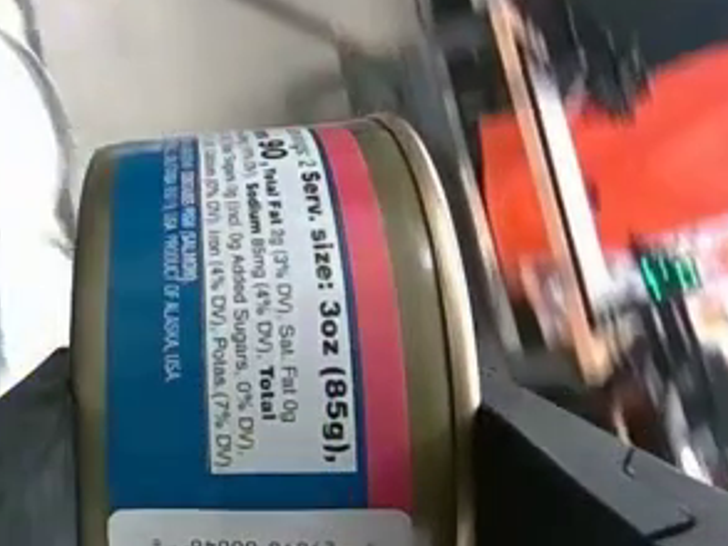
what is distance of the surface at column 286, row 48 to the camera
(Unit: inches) 120.2 in
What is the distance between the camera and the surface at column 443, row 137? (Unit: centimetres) 286.4 cm
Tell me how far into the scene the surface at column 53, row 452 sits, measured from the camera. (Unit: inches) 2.9 in
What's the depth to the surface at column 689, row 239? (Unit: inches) 156.6 in
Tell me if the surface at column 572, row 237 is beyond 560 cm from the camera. no
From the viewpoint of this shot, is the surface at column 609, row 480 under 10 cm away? yes
